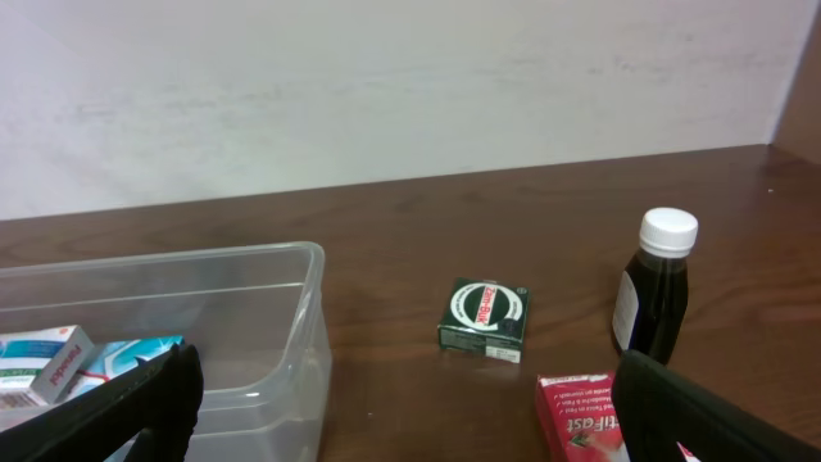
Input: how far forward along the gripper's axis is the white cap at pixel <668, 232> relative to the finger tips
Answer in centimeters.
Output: 15.4 cm forward.
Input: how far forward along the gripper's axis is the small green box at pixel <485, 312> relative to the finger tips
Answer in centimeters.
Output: 19.4 cm forward.
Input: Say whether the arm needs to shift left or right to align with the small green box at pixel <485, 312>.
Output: I'd say right.
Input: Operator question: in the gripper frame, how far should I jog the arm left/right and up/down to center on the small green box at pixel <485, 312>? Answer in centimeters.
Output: Move the gripper 5.9 cm to the right and 12.0 cm down.
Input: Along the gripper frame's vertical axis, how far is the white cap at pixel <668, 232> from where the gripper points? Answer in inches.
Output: The up/down move of the end effector in its own frame that lines it up with the white cap at pixel <668, 232> is 1.3 in down.
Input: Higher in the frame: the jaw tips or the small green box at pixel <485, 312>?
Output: The small green box at pixel <485, 312> is higher in the frame.
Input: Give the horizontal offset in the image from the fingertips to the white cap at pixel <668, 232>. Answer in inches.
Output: I'd say 6.1 in to the right.
